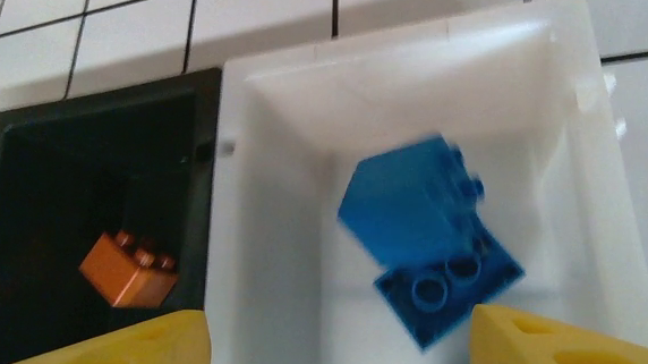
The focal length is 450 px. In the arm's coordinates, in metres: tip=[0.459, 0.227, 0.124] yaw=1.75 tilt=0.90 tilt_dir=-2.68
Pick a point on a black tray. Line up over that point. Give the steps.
Black tray: at (33, 161)
Where the gripper would land: (412, 337)
Offset right in the picture ≈ -0.161 m
Offset up in the picture ≈ 0.079 m
Picture right, in the arm's axes = (cos(yaw), sin(yaw)) = (cos(1.75), sin(1.75)) = (-0.178, 0.984)
Picture up, in the arm's axes = (-sin(yaw), cos(yaw)) = (-0.984, -0.178)
Move = offset right × picture right + offset up × picture up = -0.161 × (-0.178, 0.984) + 0.079 × (-0.984, -0.178) = (-0.049, -0.172) m
Goal = tip + move = (0.459, 0.227) + (-0.049, -0.172) = (0.410, 0.055) m
Length of the move = √((-0.049)² + (-0.172)²) = 0.179 m
Lined up before the move (within 0.02 m)? 0.179 ≥ 0.02, so no
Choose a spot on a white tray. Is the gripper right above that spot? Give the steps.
White tray: at (272, 230)
Where the gripper would land: (412, 337)
Offset right in the picture ≈ -0.042 m
Offset up in the picture ≈ 0.037 m
Picture right, in the arm's axes = (cos(yaw), sin(yaw)) = (cos(1.75), sin(1.75)) = (-0.178, 0.984)
Picture up, in the arm's axes = (-sin(yaw), cos(yaw)) = (-0.984, -0.178)
Move = offset right × picture right + offset up × picture up = -0.042 × (-0.178, 0.984) + 0.037 × (-0.984, -0.178) = (-0.029, -0.048) m
Goal = tip + move = (0.459, 0.227) + (-0.029, -0.048) = (0.430, 0.179) m
Length of the move = √((-0.029)² + (-0.048)²) = 0.056 m
Lined up (within 0.02 m)? 0.056 ≥ 0.02, so no
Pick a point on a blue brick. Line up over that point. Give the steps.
Blue brick: at (412, 202)
Where the gripper would land: (412, 337)
Offset right in the picture ≈ 0.009 m
Offset up in the picture ≈ 0.044 m
Picture right, in the arm's axes = (cos(yaw), sin(yaw)) = (cos(1.75), sin(1.75)) = (-0.178, 0.984)
Picture up, in the arm's axes = (-sin(yaw), cos(yaw)) = (-0.984, -0.178)
Move = offset right × picture right + offset up × picture up = 0.009 × (-0.178, 0.984) + 0.044 × (-0.984, -0.178) = (-0.045, 0.001) m
Goal = tip + move = (0.459, 0.227) + (-0.045, 0.001) = (0.414, 0.228) m
Length of the move = √((-0.045)² + 0.001²) = 0.045 m
Lined up before the move (within 0.02 m)? 0.045 ≥ 0.02, so no
